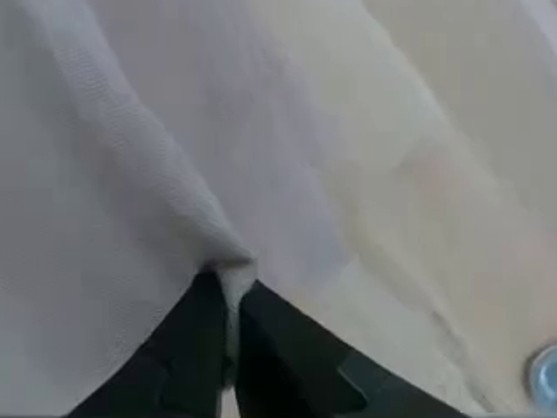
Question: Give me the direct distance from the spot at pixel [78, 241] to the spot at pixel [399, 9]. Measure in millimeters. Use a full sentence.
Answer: The 3D distance between the spot at pixel [78, 241] and the spot at pixel [399, 9] comes to 122 mm.

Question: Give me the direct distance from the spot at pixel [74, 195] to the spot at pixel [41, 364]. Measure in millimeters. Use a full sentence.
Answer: The 3D distance between the spot at pixel [74, 195] and the spot at pixel [41, 364] comes to 49 mm.

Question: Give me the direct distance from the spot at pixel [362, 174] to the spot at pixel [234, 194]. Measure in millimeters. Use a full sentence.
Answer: The 3D distance between the spot at pixel [362, 174] and the spot at pixel [234, 194] comes to 41 mm.

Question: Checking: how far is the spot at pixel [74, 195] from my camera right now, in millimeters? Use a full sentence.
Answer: Measured from the camera, the spot at pixel [74, 195] is 151 mm away.

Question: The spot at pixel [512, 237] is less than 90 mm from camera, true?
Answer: no

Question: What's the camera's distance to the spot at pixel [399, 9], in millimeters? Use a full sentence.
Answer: The photo places the spot at pixel [399, 9] at a depth of 187 mm.

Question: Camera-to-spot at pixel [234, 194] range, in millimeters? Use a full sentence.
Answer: The spot at pixel [234, 194] appears at a camera distance of 170 mm.

